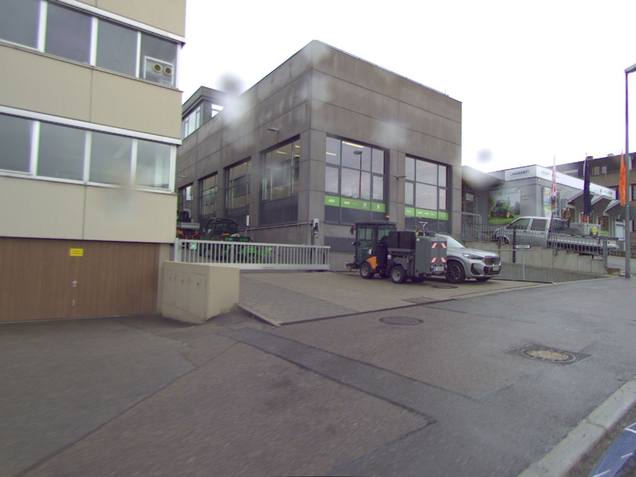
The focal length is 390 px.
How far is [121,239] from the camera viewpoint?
11.7 meters

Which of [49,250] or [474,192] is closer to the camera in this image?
[49,250]

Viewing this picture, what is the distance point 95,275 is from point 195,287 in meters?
4.61

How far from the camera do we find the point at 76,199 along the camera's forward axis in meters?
11.1

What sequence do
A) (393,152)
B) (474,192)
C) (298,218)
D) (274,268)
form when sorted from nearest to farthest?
1. (274,268)
2. (298,218)
3. (393,152)
4. (474,192)

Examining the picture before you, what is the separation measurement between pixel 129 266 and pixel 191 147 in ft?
59.8

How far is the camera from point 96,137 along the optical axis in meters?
13.7

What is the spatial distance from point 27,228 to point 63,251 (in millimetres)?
1006

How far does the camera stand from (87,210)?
1119 cm

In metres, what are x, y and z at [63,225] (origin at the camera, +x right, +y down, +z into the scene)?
(-6.95, -0.33, 10.85)

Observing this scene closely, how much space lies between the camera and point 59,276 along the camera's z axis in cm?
1087

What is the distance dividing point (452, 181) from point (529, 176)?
11.1m

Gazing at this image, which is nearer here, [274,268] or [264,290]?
[264,290]

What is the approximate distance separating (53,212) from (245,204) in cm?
1062

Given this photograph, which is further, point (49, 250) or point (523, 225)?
point (523, 225)

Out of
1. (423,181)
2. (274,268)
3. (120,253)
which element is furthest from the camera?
(423,181)

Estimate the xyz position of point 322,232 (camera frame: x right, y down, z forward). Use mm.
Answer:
(184, -218, 15780)

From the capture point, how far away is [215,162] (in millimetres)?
24206

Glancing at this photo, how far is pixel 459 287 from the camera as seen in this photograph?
11.4m

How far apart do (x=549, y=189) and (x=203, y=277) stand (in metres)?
28.0

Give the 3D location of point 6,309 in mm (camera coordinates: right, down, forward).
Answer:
(-7965, 1749, 10211)

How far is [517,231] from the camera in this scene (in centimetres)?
2021

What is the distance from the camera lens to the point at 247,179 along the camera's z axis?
20.9 metres
